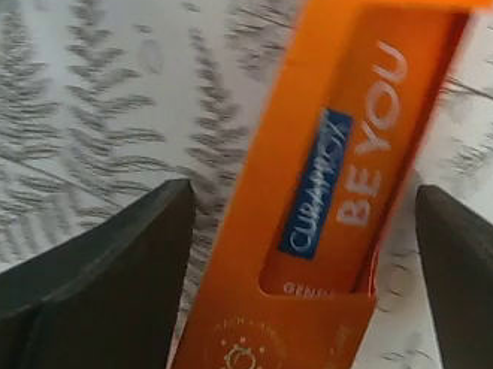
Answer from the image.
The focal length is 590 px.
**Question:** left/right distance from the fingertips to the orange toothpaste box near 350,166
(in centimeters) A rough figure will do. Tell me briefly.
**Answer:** 1 centimeter to the right, roughly.

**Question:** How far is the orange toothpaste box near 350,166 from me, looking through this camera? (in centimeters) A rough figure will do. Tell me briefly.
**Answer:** About 12 centimeters.

